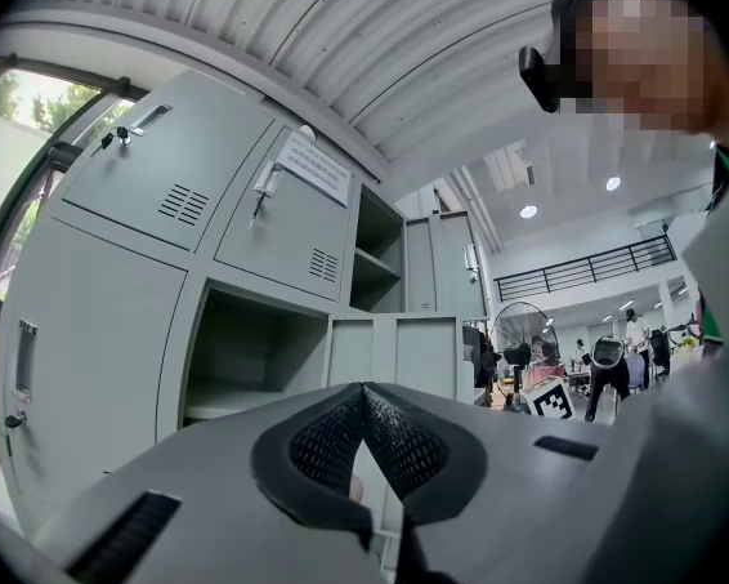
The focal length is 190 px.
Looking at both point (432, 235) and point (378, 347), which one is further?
point (432, 235)

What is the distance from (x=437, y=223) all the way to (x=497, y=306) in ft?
20.375

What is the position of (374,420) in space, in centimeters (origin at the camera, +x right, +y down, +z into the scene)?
(0.5, 6.9, 9.3)

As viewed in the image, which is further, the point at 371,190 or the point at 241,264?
the point at 371,190

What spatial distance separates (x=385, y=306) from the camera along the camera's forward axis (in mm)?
756

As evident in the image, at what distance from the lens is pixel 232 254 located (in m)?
0.284

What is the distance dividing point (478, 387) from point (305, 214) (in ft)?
7.375

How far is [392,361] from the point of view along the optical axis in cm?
33.5

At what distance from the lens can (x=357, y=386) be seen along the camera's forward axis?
102 millimetres

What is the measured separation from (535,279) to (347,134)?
6.396m

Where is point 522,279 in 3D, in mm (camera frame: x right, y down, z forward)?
(4829, -381, 5050)

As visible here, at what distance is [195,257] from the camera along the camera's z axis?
239 mm

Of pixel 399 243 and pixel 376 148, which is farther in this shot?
pixel 376 148

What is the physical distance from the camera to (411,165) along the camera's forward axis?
54.16 inches

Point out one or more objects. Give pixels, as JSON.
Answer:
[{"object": "ribbed ceiling", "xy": [371, 53]}]

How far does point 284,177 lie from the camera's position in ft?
1.251

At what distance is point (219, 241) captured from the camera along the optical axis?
270 mm

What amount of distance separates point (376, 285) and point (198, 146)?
719 millimetres
